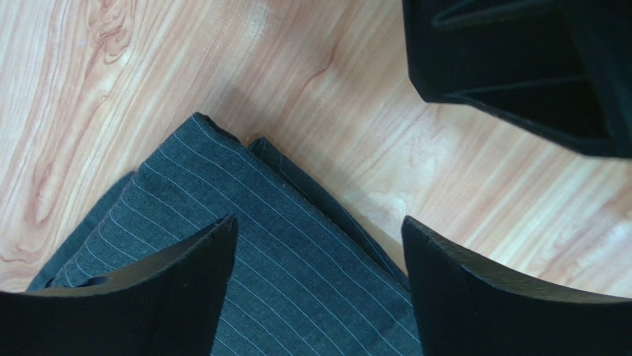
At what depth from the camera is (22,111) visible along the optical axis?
0.202m

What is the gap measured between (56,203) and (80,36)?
112 mm

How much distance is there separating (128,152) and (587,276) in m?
0.295

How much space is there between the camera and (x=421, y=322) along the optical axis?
4.54 inches

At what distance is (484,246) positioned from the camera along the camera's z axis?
195 millimetres

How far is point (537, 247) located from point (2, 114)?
1.132 feet

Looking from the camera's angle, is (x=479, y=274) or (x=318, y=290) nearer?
(x=479, y=274)

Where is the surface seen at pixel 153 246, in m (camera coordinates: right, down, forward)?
(-0.091, 0.036, 0.174)

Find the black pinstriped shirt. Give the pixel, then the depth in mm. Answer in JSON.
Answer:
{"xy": [312, 297], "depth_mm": 180}

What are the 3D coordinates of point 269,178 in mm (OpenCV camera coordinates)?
(-26, -1, 166)

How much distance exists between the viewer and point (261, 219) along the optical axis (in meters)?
0.173

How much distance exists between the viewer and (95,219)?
0.204m

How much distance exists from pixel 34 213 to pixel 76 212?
0.105 ft

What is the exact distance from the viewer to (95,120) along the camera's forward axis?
7.80 inches

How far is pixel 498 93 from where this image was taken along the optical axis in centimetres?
7.4

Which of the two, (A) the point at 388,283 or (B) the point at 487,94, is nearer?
(B) the point at 487,94

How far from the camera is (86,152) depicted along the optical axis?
20.4cm
